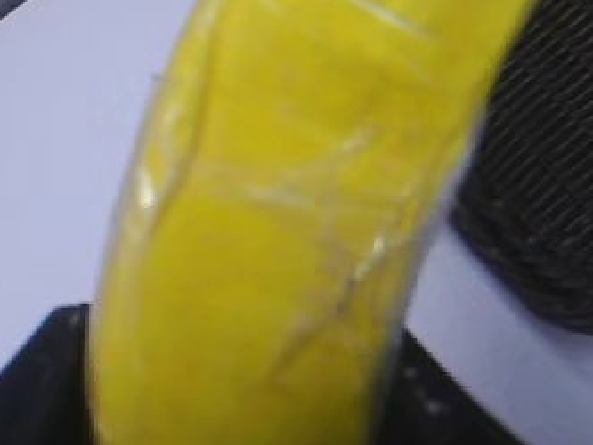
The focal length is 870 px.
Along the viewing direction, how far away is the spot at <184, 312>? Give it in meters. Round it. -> 0.09
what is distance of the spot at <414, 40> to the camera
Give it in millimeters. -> 85
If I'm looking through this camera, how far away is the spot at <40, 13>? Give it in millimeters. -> 470
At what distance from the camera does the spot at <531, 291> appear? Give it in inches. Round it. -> 16
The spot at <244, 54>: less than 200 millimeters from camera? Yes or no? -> yes
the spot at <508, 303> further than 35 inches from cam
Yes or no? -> no
